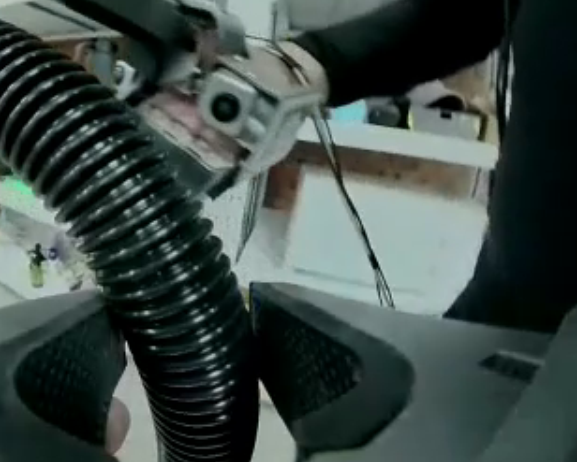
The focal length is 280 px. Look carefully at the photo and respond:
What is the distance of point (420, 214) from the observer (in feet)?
2.623

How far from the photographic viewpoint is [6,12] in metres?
0.589

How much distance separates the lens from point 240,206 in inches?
30.00

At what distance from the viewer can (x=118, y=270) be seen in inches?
2.72

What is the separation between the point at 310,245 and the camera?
821mm

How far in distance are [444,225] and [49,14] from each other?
176.7 centimetres

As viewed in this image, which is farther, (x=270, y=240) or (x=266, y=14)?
(x=270, y=240)

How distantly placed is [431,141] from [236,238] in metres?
0.555

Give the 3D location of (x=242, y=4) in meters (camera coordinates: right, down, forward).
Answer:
(-0.079, -0.558, 0.564)

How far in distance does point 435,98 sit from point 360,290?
0.543m

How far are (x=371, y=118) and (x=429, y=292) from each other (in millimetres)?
523

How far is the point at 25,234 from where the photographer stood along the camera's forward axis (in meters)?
1.133

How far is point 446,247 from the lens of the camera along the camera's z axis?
0.826 m

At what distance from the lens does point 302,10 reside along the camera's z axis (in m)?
0.869

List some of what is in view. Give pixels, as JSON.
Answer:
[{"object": "hose", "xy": [128, 216]}]

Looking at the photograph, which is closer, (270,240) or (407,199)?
(407,199)

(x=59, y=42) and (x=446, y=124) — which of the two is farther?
(x=59, y=42)

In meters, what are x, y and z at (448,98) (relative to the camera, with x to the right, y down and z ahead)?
(0.425, -0.303, 0.676)
